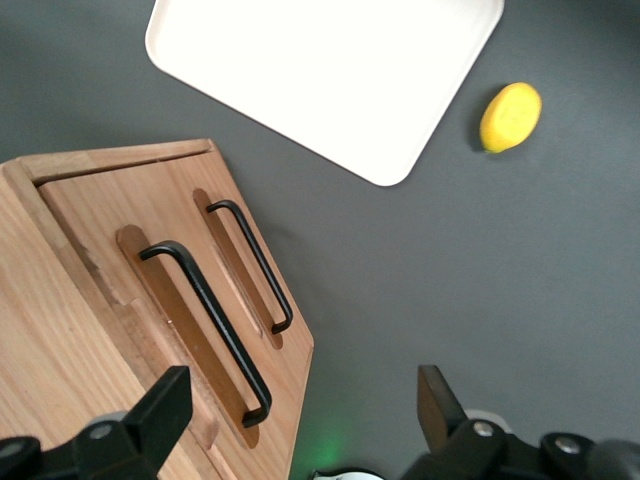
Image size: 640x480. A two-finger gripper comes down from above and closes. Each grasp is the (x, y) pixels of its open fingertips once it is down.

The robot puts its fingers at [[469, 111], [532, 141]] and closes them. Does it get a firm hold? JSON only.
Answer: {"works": true}

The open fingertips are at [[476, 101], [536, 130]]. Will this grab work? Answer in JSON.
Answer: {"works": true}

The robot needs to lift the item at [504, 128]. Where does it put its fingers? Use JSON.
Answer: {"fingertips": [[498, 82], [506, 152]]}

